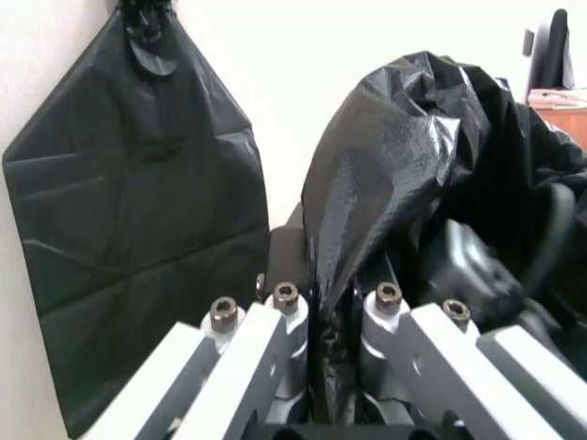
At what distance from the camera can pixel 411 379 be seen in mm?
79

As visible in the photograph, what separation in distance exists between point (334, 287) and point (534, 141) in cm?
17.1

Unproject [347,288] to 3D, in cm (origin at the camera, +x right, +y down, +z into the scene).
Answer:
(1.8, 1.7, 9.9)

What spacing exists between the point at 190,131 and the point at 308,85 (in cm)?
25.1

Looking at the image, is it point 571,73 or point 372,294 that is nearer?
point 372,294

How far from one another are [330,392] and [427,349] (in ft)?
0.121

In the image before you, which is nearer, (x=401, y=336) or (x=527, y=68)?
(x=401, y=336)

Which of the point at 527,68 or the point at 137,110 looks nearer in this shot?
the point at 137,110

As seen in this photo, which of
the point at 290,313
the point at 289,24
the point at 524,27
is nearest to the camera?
the point at 290,313

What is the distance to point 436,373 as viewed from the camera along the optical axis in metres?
0.069

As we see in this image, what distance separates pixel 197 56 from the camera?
1.330ft

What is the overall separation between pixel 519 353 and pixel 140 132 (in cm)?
39.4

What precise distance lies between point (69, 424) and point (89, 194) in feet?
0.644

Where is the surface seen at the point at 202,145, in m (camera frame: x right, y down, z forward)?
(-0.126, -0.077, 0.424)

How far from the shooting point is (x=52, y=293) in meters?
0.326

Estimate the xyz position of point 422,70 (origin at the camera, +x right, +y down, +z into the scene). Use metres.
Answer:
(0.059, -0.051, 0.139)

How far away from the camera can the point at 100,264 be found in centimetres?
35.5

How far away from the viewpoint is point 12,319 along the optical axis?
12.78 inches

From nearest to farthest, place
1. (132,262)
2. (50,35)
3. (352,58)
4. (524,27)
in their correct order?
1. (50,35)
2. (132,262)
3. (352,58)
4. (524,27)

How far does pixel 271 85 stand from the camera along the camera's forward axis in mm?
515

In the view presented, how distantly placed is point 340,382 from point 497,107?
163mm

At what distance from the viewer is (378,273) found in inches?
3.97

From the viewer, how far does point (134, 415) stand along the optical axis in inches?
2.34
